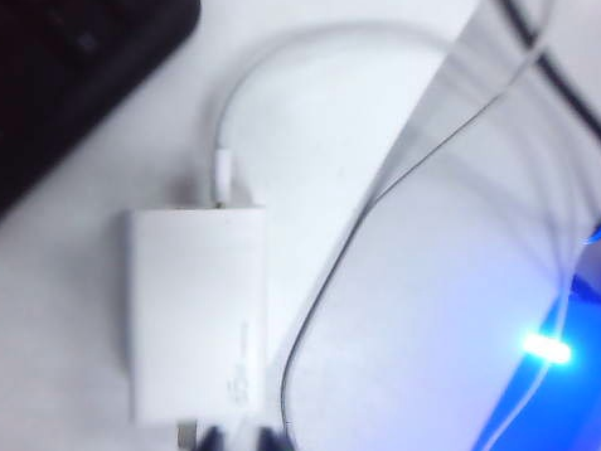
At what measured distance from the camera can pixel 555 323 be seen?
1.007 feet

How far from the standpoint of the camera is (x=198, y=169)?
0.19 metres

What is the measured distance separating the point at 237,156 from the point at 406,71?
0.07 m

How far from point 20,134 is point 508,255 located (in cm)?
22.9

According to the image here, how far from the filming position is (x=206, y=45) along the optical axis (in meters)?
0.19

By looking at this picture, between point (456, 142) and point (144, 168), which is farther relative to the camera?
point (456, 142)

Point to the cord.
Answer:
(222, 131)

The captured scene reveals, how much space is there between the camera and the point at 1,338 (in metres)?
0.19

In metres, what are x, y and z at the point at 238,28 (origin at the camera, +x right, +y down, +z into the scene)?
(-0.021, -0.066, 0.189)

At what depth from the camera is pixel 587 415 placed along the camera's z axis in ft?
1.14

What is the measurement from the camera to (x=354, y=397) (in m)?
0.28

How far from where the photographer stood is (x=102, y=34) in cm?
16.2

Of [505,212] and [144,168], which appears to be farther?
[505,212]

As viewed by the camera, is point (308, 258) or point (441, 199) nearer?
point (308, 258)

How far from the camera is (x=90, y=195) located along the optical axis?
7.34 inches

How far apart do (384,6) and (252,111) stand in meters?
0.06

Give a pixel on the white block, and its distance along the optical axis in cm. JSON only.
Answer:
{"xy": [199, 313], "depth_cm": 17.8}

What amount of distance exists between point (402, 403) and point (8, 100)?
223mm

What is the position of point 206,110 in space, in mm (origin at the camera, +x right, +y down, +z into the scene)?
(-32, -39, 192)
